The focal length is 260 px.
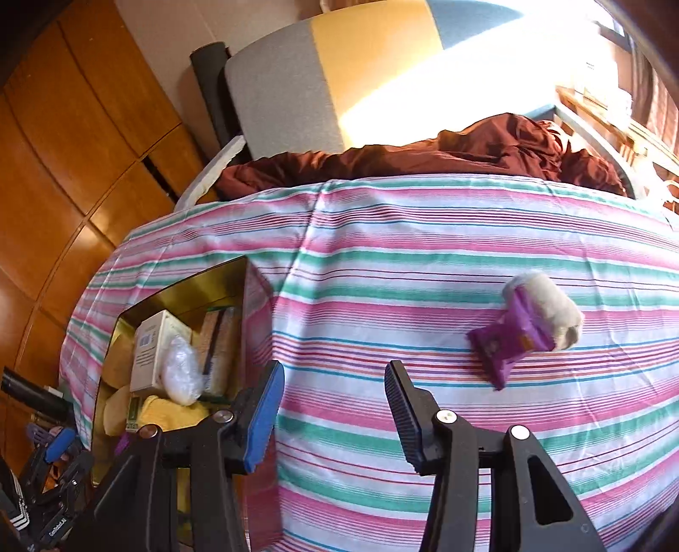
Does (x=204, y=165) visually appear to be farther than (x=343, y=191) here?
Yes

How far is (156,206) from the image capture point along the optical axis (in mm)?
974

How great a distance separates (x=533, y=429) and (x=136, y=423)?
1.285 feet

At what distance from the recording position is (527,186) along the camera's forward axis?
272 mm

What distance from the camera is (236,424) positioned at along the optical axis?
0.073 meters

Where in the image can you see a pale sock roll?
(552,306)

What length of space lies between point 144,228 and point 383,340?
753 mm

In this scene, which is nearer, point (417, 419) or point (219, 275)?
point (417, 419)

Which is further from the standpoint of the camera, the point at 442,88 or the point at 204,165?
the point at 204,165

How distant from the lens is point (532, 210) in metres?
0.249

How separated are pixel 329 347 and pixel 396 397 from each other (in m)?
0.141

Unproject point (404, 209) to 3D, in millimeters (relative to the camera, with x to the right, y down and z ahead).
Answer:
(88, -109, 304)

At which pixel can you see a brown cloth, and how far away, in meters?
[425, 157], 0.338 meters

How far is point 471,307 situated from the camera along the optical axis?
0.708 ft

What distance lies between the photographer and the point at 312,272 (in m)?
0.301

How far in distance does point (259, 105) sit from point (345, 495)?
1064 millimetres

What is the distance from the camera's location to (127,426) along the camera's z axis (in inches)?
8.23

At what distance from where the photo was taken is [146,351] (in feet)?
0.782

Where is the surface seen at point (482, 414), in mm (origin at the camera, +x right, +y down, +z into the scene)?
(116, 92, 164)

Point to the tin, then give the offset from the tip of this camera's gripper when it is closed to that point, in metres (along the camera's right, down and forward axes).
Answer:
[238, 272], offset (-0.107, -0.063, 0.147)

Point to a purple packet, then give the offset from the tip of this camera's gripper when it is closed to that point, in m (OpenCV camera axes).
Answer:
(509,340), offset (0.128, -0.004, 0.028)
